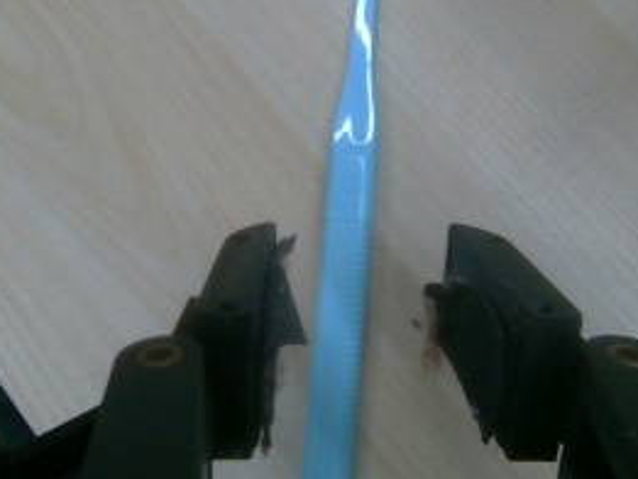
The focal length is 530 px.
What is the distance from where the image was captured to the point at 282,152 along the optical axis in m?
0.146

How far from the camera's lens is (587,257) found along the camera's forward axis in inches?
5.32

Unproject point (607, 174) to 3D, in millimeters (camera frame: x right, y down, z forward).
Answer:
(73, -17, 136)

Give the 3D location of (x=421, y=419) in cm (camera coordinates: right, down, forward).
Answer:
(2.6, 4.6, 13.8)

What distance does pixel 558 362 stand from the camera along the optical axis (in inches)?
2.69

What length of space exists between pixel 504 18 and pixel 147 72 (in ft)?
0.328

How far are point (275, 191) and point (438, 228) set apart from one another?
4.5 cm

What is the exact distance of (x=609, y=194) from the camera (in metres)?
0.135

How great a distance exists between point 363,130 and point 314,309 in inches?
1.92

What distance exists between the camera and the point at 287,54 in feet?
0.482

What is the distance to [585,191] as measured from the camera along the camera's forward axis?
136 millimetres

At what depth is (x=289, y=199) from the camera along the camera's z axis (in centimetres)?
14.5

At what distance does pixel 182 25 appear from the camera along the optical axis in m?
0.151

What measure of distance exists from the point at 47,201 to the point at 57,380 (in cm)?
5.1

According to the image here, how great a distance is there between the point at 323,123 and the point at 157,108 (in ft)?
0.158

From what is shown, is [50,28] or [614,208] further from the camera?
[50,28]

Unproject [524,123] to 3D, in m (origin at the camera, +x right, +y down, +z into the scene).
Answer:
(0.053, -0.030, 0.138)

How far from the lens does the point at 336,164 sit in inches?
5.49

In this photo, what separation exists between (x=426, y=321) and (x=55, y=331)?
104 mm
